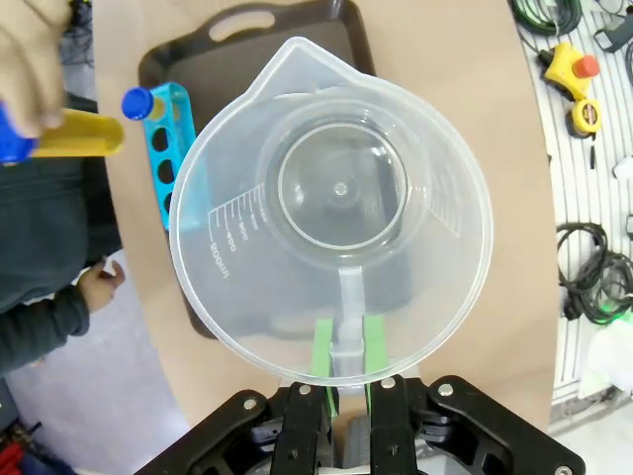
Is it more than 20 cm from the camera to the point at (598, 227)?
Yep
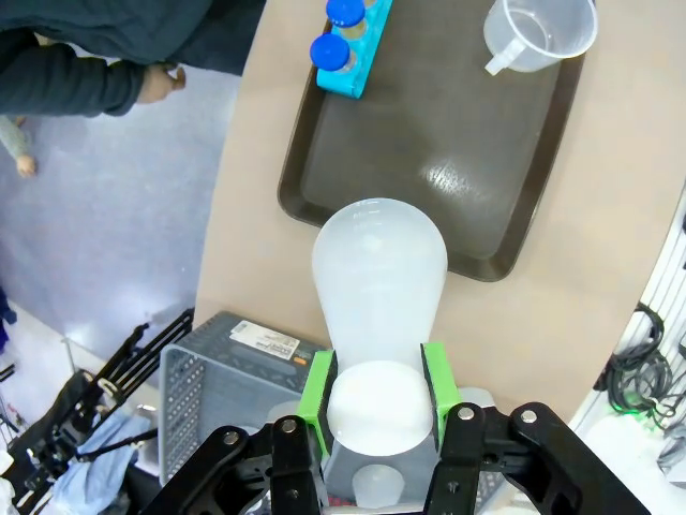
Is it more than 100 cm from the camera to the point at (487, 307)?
Nope
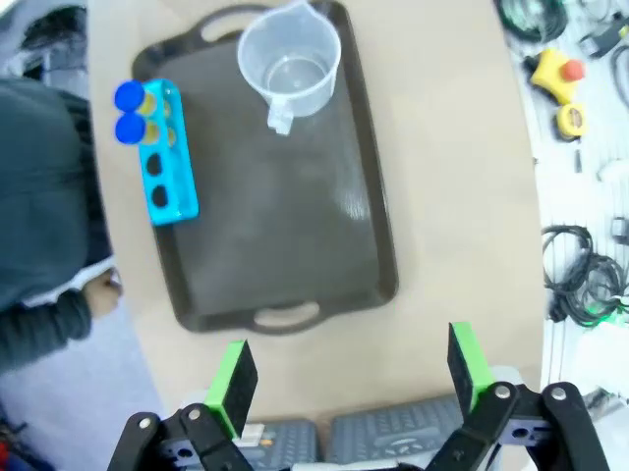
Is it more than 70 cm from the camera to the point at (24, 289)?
Nope
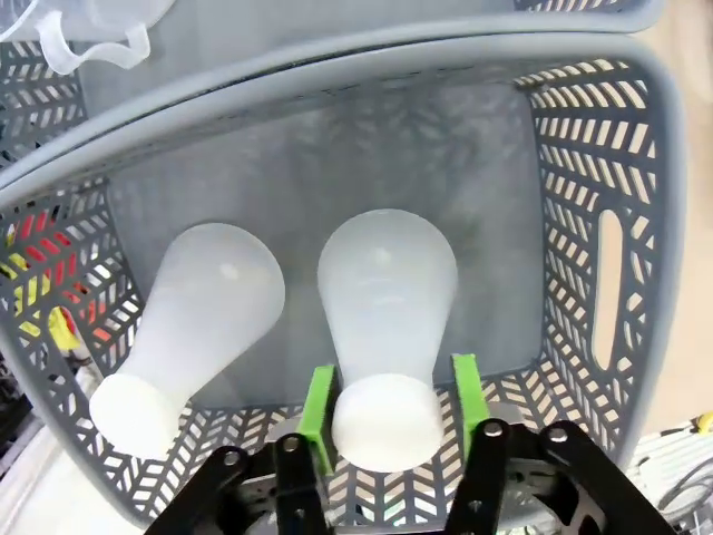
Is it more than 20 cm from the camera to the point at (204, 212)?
Yep
